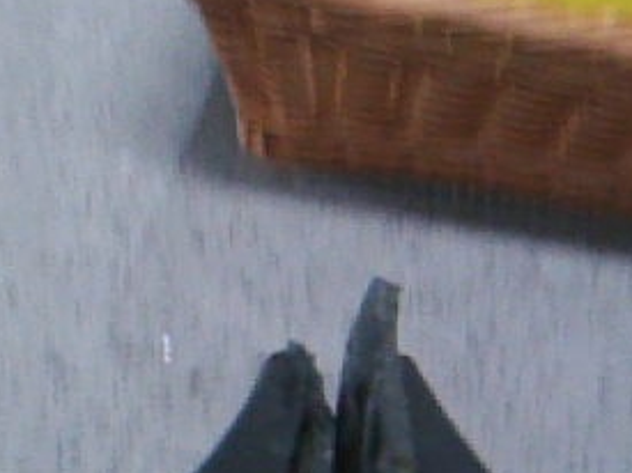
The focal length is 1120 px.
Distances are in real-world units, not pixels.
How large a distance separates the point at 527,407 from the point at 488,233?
74 mm

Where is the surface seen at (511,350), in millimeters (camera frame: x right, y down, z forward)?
(46, 27, 268)

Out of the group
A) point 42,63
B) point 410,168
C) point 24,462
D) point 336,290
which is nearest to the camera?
point 24,462

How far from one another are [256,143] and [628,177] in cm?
10.7

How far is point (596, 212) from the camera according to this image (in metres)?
0.332

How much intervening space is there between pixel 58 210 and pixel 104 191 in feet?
0.053

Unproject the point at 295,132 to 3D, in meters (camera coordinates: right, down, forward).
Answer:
(-0.006, -0.030, 0.317)

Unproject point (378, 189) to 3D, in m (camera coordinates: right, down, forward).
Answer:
(0.018, -0.014, 0.325)

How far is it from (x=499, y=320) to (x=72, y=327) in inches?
4.02

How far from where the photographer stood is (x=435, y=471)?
9.2 centimetres

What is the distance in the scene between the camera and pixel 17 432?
8.76 inches

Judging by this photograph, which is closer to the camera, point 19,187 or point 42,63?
point 19,187

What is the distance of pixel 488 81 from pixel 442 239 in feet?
0.156

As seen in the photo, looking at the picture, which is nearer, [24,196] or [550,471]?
[550,471]

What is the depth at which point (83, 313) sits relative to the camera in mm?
258

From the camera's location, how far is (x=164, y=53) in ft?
1.288

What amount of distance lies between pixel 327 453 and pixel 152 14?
0.337 metres

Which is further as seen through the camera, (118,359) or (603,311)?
(603,311)

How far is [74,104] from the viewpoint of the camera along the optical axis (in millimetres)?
349

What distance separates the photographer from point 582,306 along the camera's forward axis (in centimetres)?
28.7

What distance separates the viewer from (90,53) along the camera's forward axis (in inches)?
15.12

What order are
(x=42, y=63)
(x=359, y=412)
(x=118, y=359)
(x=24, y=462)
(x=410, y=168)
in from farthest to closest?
(x=42, y=63) > (x=410, y=168) > (x=118, y=359) > (x=24, y=462) > (x=359, y=412)

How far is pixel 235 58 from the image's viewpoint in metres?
0.301
